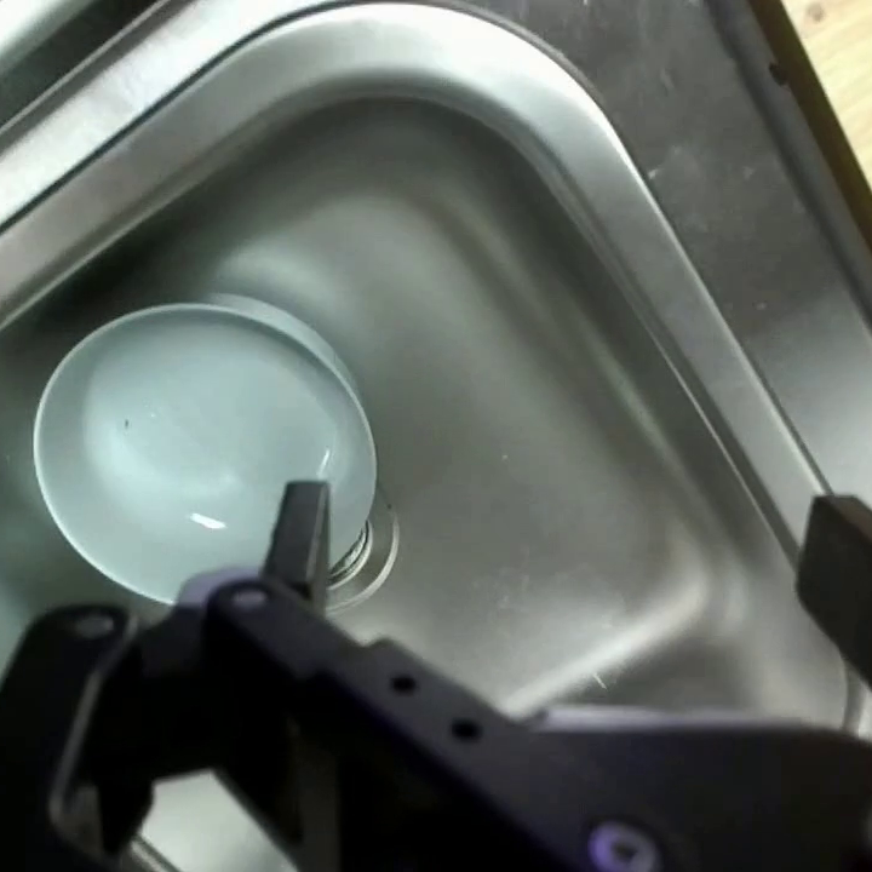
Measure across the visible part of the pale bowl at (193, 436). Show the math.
Actual size ≈ 18.1 cm
Opposite edges: (35, 470), (369, 427)
Apparent size = √((369 - 35)² + (470 - 427)²) = 337 px
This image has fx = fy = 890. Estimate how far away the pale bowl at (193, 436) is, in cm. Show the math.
Depth = focal length × actual size / apparent size = 890 × 18.1 / 337 = 47.8 cm
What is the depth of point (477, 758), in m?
0.08
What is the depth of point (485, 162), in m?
0.44
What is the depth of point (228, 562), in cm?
52.3
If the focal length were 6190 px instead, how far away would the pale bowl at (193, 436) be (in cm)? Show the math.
Depth = focal length × actual size / apparent size = 6190 × 18.1 / 337 = 332.5 cm
